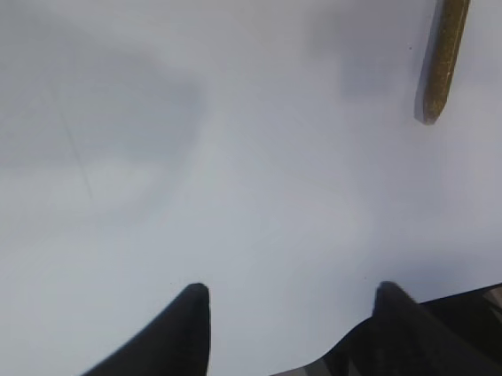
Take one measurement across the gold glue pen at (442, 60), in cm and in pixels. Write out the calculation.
Real size: about 1.5 cm
Opposite edges: (431, 58), (455, 64)
Size in the image = sqrt((455 - 431)^2 + (64 - 58)^2) = 25 px
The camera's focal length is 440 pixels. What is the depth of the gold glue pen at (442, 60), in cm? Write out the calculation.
Depth = focal length * real size / size in the image = 440 * 1.5 / 25 = 26.4 cm
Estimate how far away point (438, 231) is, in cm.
30.1
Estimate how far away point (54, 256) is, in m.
0.26
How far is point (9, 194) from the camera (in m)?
0.25
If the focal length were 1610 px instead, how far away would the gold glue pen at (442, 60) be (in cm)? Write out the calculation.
Depth = focal length * real size / size in the image = 1610 * 1.5 / 25 = 96.6 cm
